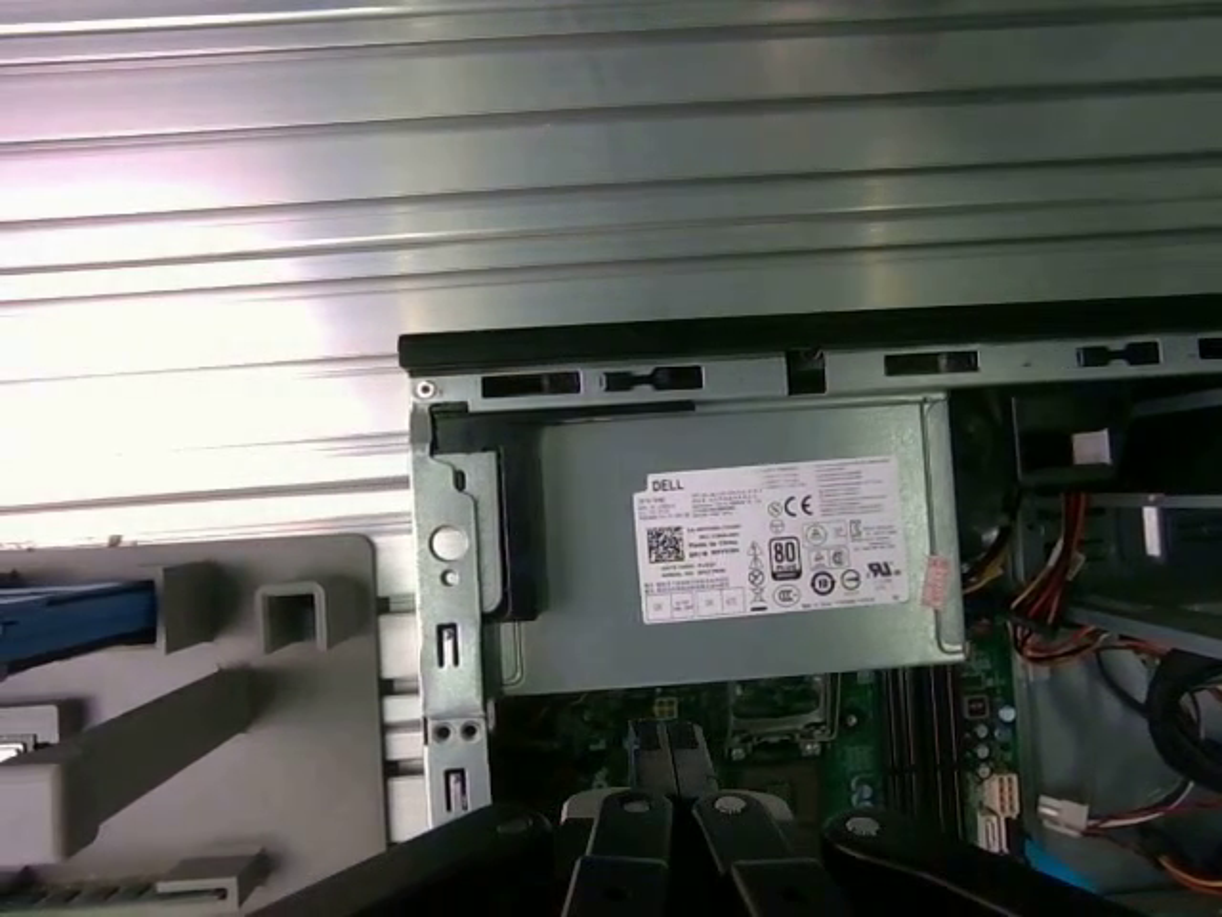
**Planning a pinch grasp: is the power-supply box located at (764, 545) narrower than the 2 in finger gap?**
Nope

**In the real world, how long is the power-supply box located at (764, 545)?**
About 4.7 in

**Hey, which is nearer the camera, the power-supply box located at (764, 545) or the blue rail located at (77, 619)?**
The power-supply box

